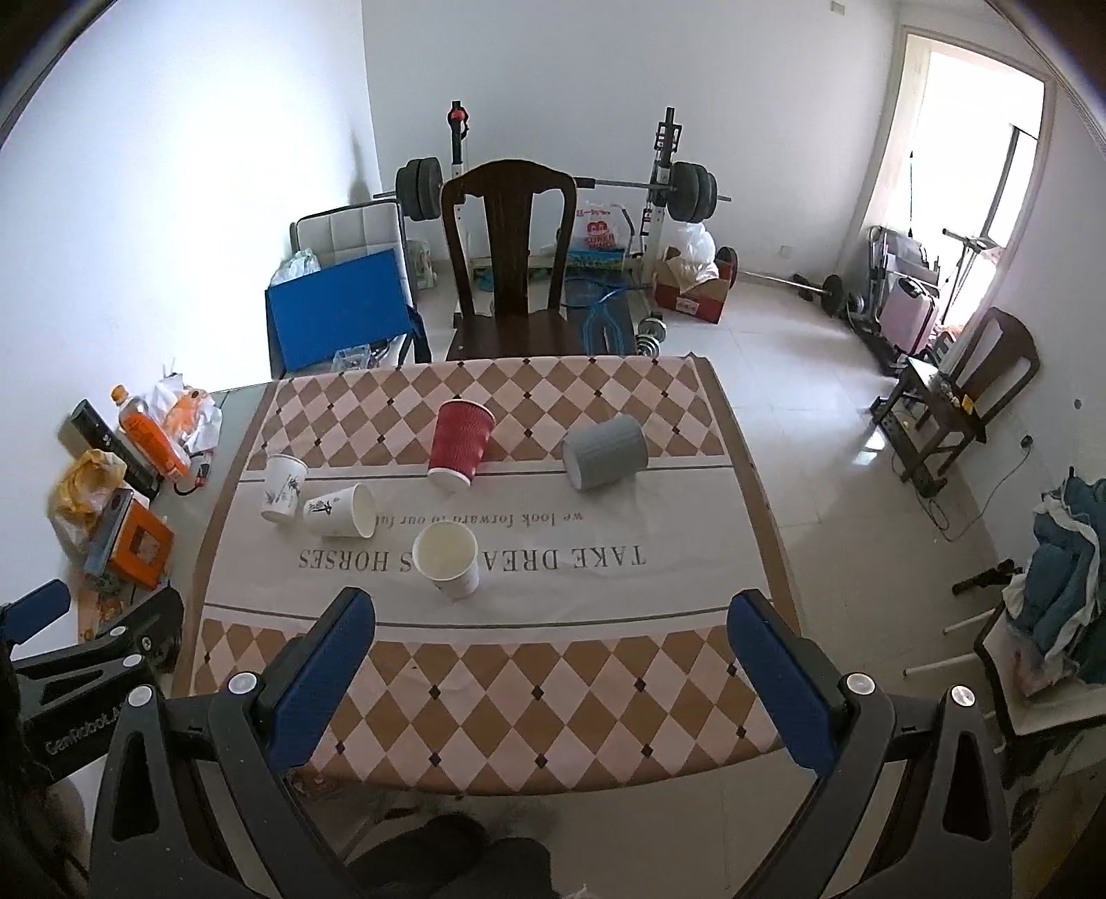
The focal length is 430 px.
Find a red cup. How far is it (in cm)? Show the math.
Location: (462, 432)
Opposite edges: (441, 487), (472, 401)
Apparent size = sqrt((472 - 441)^2 + (487 - 401)^2) = 91 px
Physical size: about 12.9 cm
Depth = focal length * physical size / apparent size = 430 * 12.9 / 91 = 61.0 cm
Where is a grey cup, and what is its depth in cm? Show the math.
Location: (601, 453)
Opposite edges: (596, 425), (613, 481)
Apparent size = sqrt((613 - 596)^2 + (481 - 425)^2) = 59 px
Physical size: about 7.9 cm
Depth = focal length * physical size / apparent size = 430 * 7.9 / 59 = 57.6 cm
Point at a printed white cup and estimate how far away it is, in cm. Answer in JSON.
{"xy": [343, 513], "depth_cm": 50.6}
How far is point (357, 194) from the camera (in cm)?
162.6
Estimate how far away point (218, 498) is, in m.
0.580
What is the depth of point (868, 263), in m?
2.084
